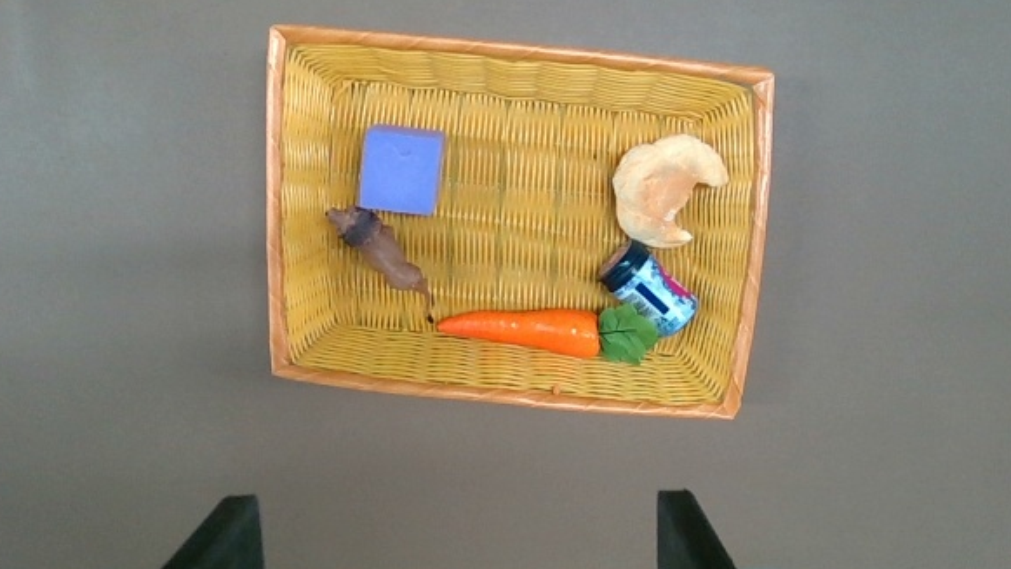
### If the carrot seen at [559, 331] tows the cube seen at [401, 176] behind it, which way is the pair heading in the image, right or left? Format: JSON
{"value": "right"}

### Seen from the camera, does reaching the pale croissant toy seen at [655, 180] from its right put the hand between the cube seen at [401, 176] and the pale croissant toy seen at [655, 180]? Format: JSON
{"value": "no"}

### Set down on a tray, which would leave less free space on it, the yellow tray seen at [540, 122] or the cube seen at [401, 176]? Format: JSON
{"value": "the yellow tray"}

